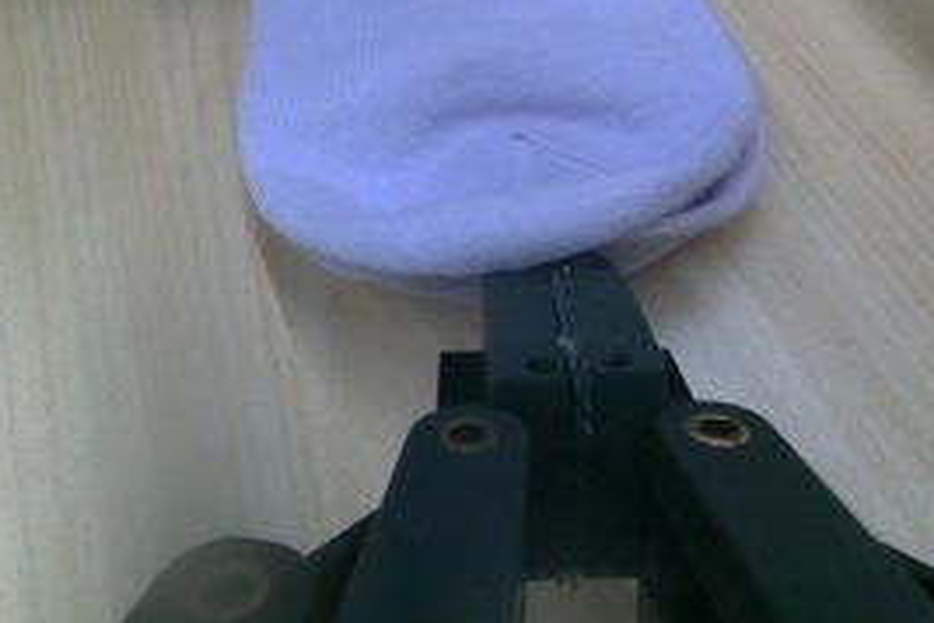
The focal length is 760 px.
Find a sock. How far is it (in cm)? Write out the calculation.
Pixel: (498, 106)
Endpoints: (246, 68), (743, 68)
Size in pixels = 743 - 246 = 497 px
Physical size ≈ 8.0 cm
Depth = focal length × physical size / size in pixels = 760 × 8.0 / 497 = 12.2 cm
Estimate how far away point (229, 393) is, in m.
0.118
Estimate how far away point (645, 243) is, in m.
0.095
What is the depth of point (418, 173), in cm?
10.5
